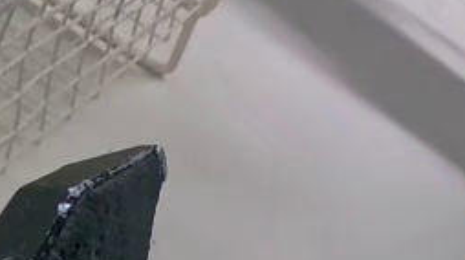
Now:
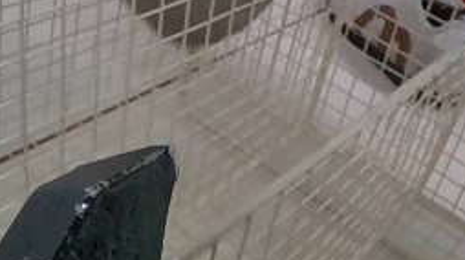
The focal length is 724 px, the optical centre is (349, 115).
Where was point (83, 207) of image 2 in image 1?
on the gripper
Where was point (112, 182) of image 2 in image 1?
on the gripper
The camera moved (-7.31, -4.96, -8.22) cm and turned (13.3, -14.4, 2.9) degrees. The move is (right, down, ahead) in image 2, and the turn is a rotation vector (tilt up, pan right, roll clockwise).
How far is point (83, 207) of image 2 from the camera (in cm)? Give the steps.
Same point in image 1: it moves with the camera, so can't triangulate
Estimated depth ≈ 7.1 cm
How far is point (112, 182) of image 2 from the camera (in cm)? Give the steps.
Same point in image 1: it moves with the camera, so can't triangulate
Estimated depth ≈ 7.8 cm
